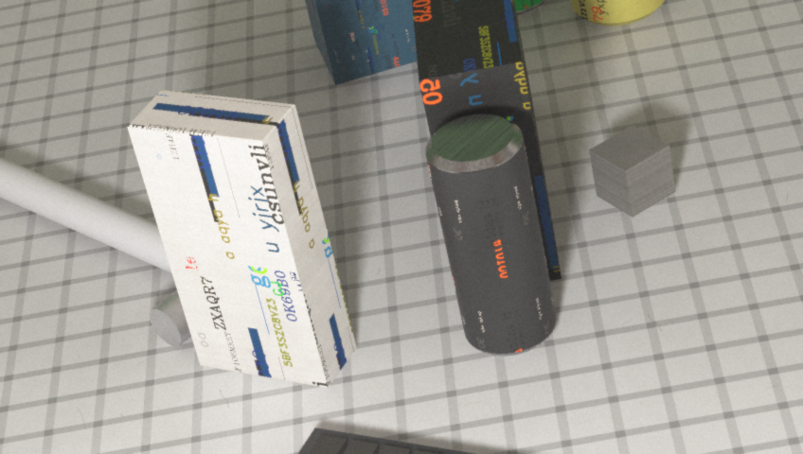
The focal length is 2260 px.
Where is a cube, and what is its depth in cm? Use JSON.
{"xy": [633, 170], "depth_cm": 134.0}
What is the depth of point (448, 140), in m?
1.215
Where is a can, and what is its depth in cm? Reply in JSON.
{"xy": [491, 234], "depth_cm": 121.7}
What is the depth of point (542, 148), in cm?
143.5
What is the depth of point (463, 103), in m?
1.247
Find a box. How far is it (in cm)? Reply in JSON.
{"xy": [244, 235], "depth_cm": 123.0}
